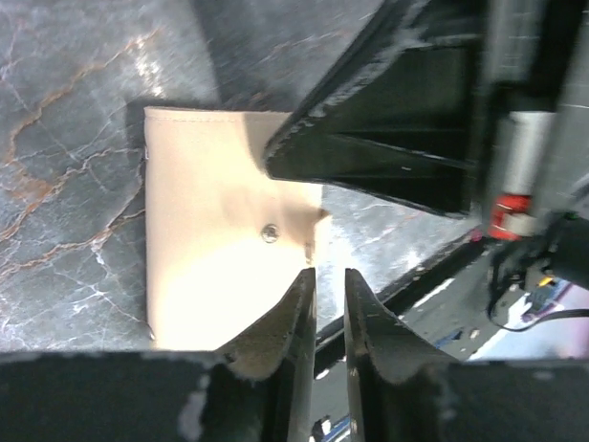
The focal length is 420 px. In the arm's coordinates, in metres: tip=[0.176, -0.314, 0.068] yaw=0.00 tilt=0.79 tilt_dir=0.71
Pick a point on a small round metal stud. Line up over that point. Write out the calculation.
Small round metal stud: pixel (271, 232)
Where the gripper would land: (263, 235)
Offset right in the picture ≈ 0.004 m
Offset up in the picture ≈ 0.001 m
Picture right, in the arm's axes = (cos(yaw), sin(yaw)) = (cos(0.00), sin(0.00)) = (1.000, 0.000)
Picture up, in the arm's axes = (-sin(yaw), cos(yaw)) = (0.000, 1.000)
Move = offset right × picture right + offset up × picture up = 0.004 × (1.000, 0.000) + 0.001 × (0.000, 1.000) = (0.004, 0.001) m
Target = tip + move = (0.176, -0.314) + (0.004, 0.001) = (0.180, -0.313) m
Length of the move = √(0.004² + 0.001²) = 0.004 m
Lined up to begin with (within 0.02 m)? 0.004 < 0.02, so yes
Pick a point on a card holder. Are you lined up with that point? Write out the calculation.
Card holder: pixel (201, 209)
Where the gripper would land: (263, 235)
Offset right in the picture ≈ -0.026 m
Offset up in the picture ≈ 0.019 m
Picture right, in the arm's axes = (cos(yaw), sin(yaw)) = (cos(0.00), sin(0.00)) = (1.000, 0.000)
Picture up, in the arm's axes = (-sin(yaw), cos(yaw)) = (0.000, 1.000)
Move = offset right × picture right + offset up × picture up = -0.026 × (1.000, 0.000) + 0.019 × (0.000, 1.000) = (-0.026, 0.019) m
Target = tip + move = (0.176, -0.314) + (-0.026, 0.019) = (0.150, -0.295) m
Length of the move = √((-0.026)² + 0.019²) = 0.032 m
Lined up (within 0.02 m)? 0.032 ≥ 0.02, so no
